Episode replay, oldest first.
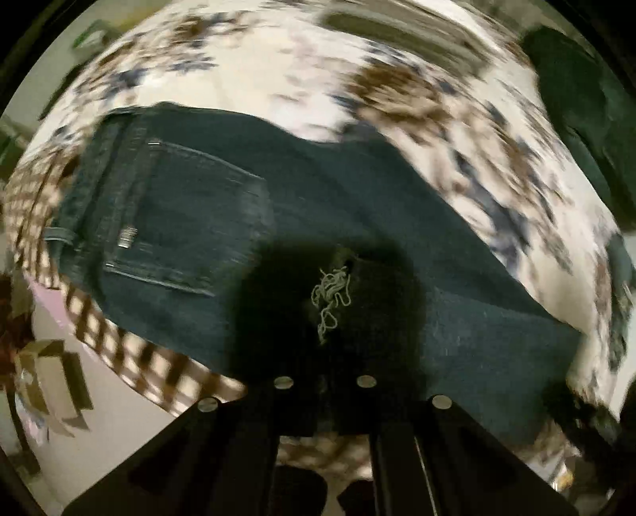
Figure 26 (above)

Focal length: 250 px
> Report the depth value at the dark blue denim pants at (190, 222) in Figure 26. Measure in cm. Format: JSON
{"result_cm": 15.2}
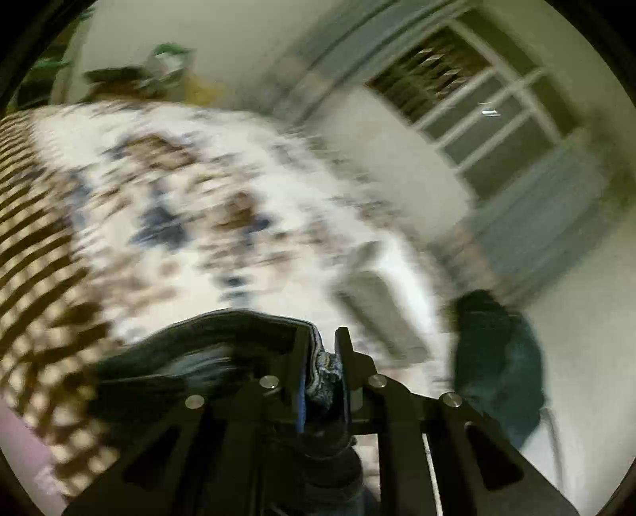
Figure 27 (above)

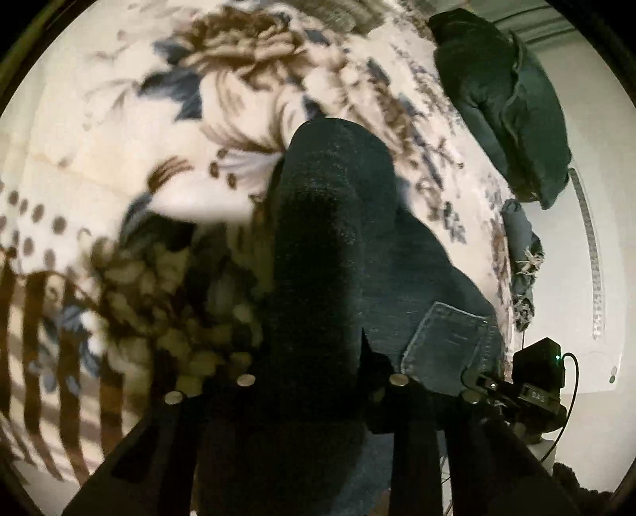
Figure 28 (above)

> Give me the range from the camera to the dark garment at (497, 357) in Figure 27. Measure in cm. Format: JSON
{"result_cm": 65.7}
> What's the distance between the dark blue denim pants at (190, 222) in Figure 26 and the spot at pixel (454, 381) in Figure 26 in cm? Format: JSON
{"result_cm": 23.6}
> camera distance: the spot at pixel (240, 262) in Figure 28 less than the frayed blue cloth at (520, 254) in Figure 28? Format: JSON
{"result": true}
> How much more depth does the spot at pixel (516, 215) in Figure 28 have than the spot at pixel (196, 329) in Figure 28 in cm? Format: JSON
{"result_cm": 34.3}
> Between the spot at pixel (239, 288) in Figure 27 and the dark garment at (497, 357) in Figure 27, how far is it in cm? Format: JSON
{"result_cm": 85.5}
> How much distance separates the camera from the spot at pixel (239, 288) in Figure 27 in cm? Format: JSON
{"result_cm": 31.2}
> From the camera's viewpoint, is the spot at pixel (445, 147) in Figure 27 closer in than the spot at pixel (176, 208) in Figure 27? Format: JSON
{"result": false}
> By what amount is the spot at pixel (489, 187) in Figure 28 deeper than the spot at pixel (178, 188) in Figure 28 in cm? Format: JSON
{"result_cm": 30.2}
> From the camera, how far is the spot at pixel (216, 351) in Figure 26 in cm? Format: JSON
{"result_cm": 14.8}
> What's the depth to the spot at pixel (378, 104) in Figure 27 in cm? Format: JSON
{"result_cm": 133.5}
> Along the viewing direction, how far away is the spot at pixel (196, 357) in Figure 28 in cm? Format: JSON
{"result_cm": 11.1}
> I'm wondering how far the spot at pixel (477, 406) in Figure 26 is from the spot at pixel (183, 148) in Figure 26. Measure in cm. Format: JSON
{"result_cm": 33.0}
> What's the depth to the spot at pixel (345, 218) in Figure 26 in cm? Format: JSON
{"result_cm": 17.2}
